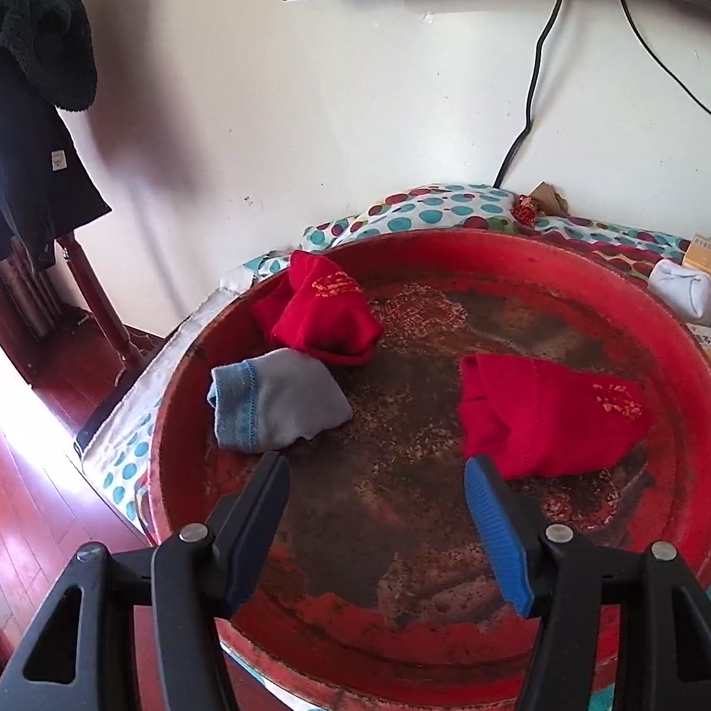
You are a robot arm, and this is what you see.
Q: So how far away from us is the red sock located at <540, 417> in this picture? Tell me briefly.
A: Its depth is about 15.4 cm.
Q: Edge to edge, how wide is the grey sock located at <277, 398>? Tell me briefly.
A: It's about 4.8 cm across.
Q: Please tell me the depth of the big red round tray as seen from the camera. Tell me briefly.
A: The depth is 13.5 cm.
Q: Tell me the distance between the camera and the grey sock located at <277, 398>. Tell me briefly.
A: About 18.5 cm.
